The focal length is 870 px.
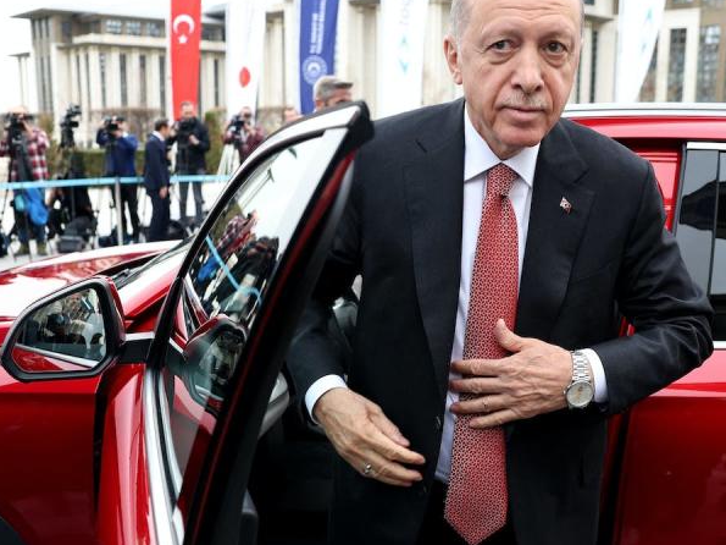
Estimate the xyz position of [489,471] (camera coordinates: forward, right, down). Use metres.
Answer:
(1.44, 0.21, 0.33)

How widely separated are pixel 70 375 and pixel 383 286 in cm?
83

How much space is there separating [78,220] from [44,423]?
9393mm

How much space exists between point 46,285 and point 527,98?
70.0 inches

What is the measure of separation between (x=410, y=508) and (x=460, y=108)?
2.26 feet

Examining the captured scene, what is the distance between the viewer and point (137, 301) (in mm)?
2073

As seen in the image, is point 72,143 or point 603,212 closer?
point 603,212

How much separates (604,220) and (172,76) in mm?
16416

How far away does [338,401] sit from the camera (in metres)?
1.42

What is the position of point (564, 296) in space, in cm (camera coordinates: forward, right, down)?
(140, 32, 4)

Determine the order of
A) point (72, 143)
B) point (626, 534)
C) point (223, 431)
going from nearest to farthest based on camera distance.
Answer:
point (223, 431) → point (626, 534) → point (72, 143)

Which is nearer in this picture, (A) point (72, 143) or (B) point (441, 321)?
(B) point (441, 321)

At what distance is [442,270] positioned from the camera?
140 cm

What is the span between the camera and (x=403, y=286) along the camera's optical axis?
4.66 feet

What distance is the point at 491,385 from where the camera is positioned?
134 cm

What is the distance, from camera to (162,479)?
1.33m

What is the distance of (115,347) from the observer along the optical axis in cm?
177

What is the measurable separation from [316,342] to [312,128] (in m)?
0.52

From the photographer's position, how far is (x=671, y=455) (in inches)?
70.2

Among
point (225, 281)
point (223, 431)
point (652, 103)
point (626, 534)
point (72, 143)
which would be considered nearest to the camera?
point (223, 431)

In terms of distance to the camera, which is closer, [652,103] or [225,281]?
[225,281]

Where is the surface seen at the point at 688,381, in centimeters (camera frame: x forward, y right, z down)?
(180, 67, 22)

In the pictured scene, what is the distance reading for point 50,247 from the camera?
11.7 metres
